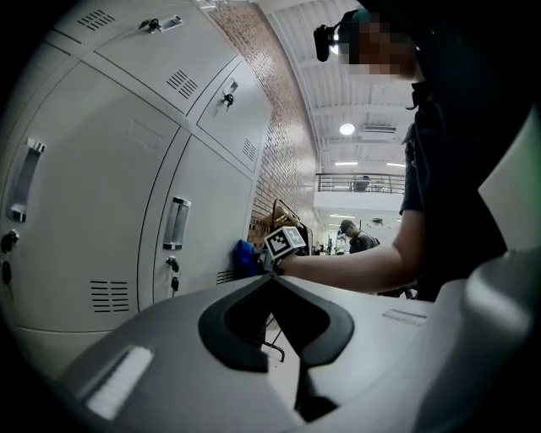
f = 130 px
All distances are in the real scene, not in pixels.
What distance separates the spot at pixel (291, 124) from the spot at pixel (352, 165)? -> Taking depth into account, the spot at pixel (291, 124) and the spot at pixel (352, 165) are 3.56m apart.
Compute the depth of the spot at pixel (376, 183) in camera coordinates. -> The depth of the spot at pixel (376, 183) is 3.51m.
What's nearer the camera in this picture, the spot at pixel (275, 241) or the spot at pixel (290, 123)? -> Of the two, the spot at pixel (275, 241) and the spot at pixel (290, 123), the one nearest the camera is the spot at pixel (275, 241).
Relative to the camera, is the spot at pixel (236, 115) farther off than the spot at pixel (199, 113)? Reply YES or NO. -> YES
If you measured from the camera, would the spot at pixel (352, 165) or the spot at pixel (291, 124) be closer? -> In the depth comparison of the spot at pixel (352, 165) and the spot at pixel (291, 124), the closer one is the spot at pixel (291, 124).
